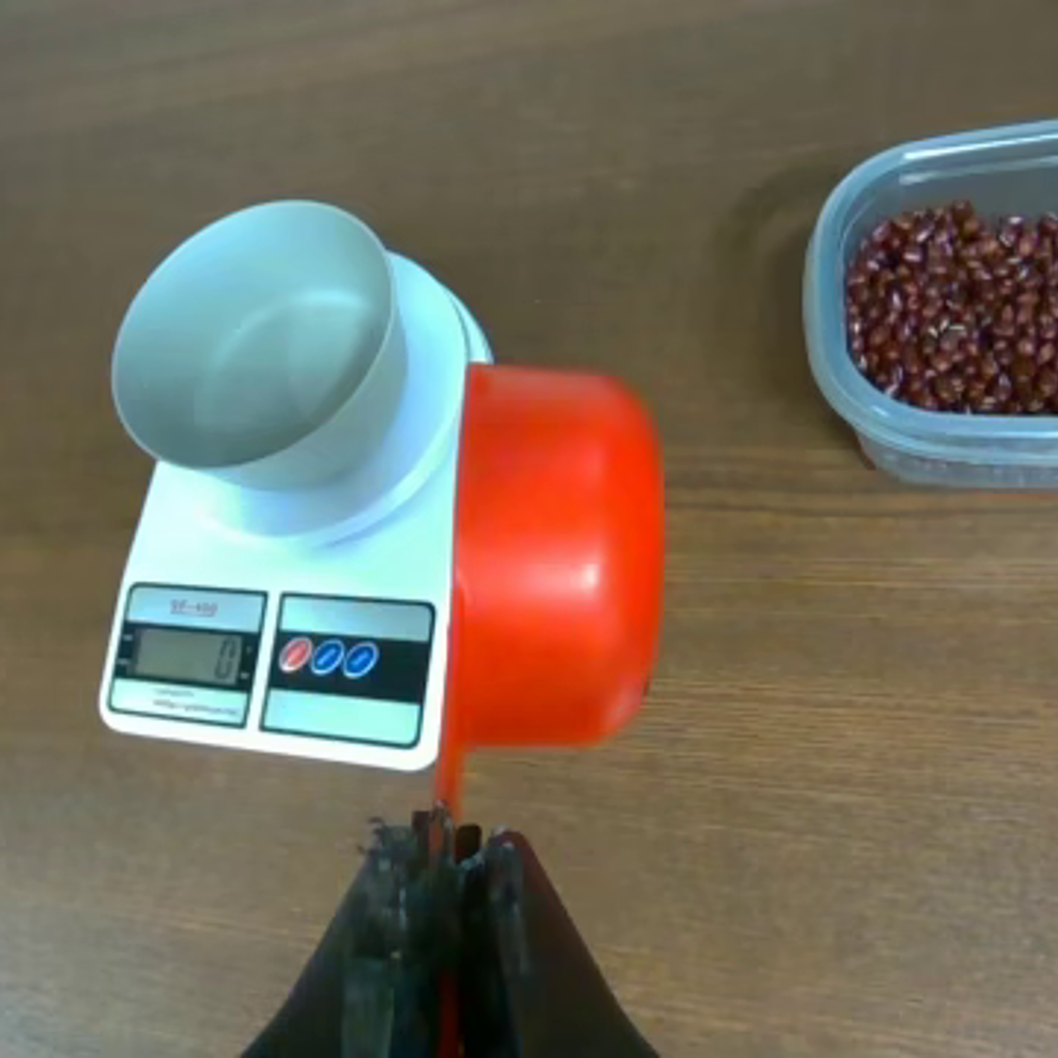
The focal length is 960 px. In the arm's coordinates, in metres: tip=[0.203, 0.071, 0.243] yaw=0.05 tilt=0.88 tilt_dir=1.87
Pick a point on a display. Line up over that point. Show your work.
Display: pixel (177, 656)
Going straight down, the gripper lands at: (688, 928)
Offset right in the picture ≈ -0.198 m
Offset up in the picture ≈ 0.105 m
Picture right, in the arm's axes = (cos(yaw), sin(yaw)) = (cos(0.05), sin(0.05)) = (0.999, 0.050)
Picture up, in the arm's axes = (-sin(yaw), cos(yaw)) = (-0.050, 0.999)
Move = offset right * picture right + offset up * picture up = -0.198 * (0.999, 0.050) + 0.105 * (-0.050, 0.999) = (-0.203, 0.095) m
New position = tip + move = (0.203, 0.071) + (-0.203, 0.095) = (0.000, 0.166) m
Distance to move = sqrt((-0.203)^2 + 0.095^2) = 0.224 m
Lined up to begin with (within 0.02 m)? 0.224 >= 0.02, so no
